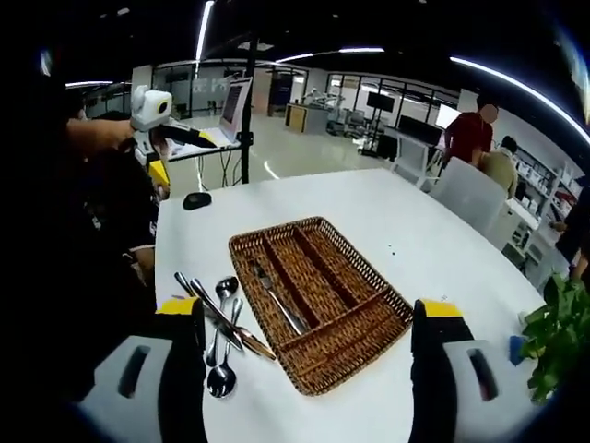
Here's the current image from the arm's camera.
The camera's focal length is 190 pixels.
Operator: Depth of the spot at (x=232, y=311) from the viewer? Answer in inches. No need to be exact. Leave out the unit.
Robot: 13
Operator: Of the spot at (x=269, y=167) and the spot at (x=335, y=276), which one is farther from the camera?
Robot: spot at (x=269, y=167)
Operator: The spot at (x=218, y=309) nearer to the lens than the spot at (x=391, y=344)? Return a boolean.
Robot: false
Operator: Of the spot at (x=420, y=108) and the spot at (x=390, y=179), which is a longer way from the camera?
Robot: spot at (x=420, y=108)
